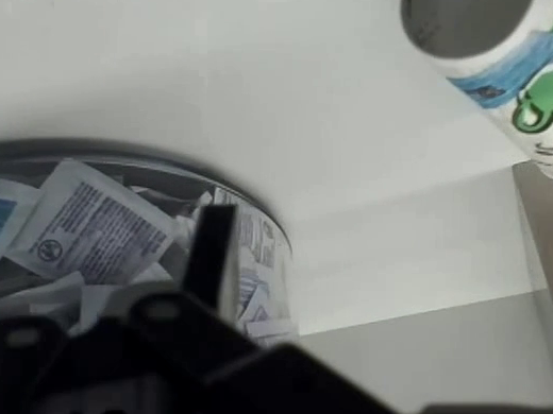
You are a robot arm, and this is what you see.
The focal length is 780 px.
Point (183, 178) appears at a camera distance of 362 mm.
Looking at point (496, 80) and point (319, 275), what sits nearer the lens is point (496, 80).
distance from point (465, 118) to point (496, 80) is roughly 120 mm
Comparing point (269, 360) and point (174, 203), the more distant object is point (174, 203).
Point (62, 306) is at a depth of 312 mm.
